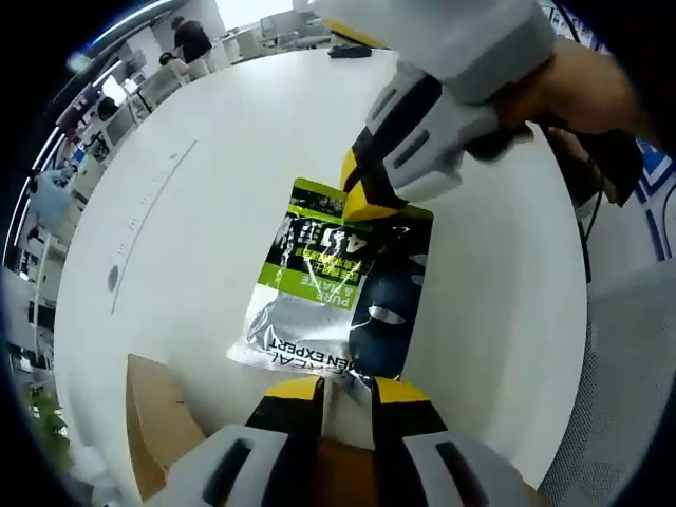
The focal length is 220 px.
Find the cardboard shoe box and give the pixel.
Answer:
(158, 423)

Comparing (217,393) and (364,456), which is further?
(217,393)

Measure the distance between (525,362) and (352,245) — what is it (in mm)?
174

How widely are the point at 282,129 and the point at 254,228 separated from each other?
0.145 m

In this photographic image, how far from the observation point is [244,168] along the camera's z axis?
0.205m

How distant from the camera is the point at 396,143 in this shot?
0.343ft

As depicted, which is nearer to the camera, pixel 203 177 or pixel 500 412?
pixel 500 412

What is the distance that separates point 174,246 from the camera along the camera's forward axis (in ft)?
0.601

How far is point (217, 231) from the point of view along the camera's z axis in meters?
0.182

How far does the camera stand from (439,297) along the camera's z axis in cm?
15.3

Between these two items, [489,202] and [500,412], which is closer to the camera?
[500,412]

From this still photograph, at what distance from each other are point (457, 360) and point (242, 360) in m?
0.158

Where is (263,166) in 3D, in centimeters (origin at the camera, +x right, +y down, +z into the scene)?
(-9.0, -11.6, 20.3)

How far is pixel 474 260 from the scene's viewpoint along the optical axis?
159 mm

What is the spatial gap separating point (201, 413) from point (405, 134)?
25.5 centimetres

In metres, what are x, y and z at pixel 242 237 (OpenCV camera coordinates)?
(-0.093, -0.034, 0.178)

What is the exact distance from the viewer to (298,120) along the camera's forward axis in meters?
0.225

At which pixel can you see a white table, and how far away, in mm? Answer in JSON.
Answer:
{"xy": [190, 211], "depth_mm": 195}

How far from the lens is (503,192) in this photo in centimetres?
17.8
